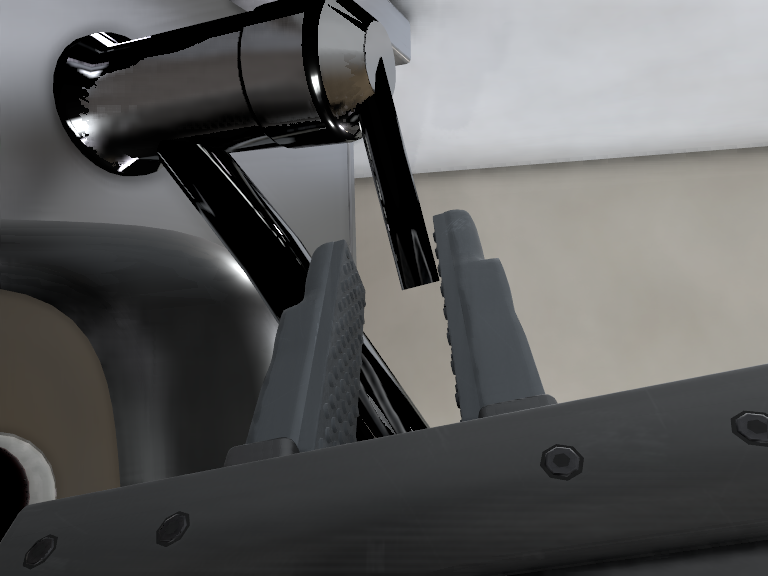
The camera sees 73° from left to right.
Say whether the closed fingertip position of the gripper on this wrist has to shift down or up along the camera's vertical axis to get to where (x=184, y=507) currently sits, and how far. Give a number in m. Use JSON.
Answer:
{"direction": "down", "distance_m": 0.040}

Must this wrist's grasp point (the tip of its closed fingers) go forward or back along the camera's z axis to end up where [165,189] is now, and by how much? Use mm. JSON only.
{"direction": "forward", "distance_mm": 78}

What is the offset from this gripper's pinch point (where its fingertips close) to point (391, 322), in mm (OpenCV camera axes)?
(14, 93, 1102)

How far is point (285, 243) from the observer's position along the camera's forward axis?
0.172 m

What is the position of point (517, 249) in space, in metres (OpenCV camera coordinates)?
(0.288, -0.083, 1.120)

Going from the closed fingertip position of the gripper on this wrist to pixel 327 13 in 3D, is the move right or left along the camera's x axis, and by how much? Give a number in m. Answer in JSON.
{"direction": "left", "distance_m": 0.020}

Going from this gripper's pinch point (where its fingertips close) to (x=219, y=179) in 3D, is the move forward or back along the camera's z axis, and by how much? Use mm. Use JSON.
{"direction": "forward", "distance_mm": 24}

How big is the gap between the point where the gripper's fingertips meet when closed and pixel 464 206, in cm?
103.4

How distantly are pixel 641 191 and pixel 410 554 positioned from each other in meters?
1.103

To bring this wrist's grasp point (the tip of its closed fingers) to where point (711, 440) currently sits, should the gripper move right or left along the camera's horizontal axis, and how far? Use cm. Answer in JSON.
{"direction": "right", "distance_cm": 3.2}

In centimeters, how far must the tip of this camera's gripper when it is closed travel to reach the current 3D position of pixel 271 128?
5.9

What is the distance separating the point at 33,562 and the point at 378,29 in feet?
0.507

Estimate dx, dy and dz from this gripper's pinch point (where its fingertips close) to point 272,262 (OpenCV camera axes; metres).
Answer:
(-0.040, 0.002, 0.014)

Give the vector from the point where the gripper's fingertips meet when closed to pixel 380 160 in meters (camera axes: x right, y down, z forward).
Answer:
(-0.005, -0.029, 0.004)

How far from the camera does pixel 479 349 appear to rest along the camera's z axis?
96 millimetres

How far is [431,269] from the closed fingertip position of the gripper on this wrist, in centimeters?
1.3

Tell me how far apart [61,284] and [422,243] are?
0.267m

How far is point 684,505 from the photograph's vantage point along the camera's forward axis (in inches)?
2.05

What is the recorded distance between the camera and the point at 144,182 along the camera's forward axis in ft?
0.726

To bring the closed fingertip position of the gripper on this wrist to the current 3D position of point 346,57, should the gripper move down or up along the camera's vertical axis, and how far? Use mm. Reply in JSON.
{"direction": "up", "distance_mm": 57}
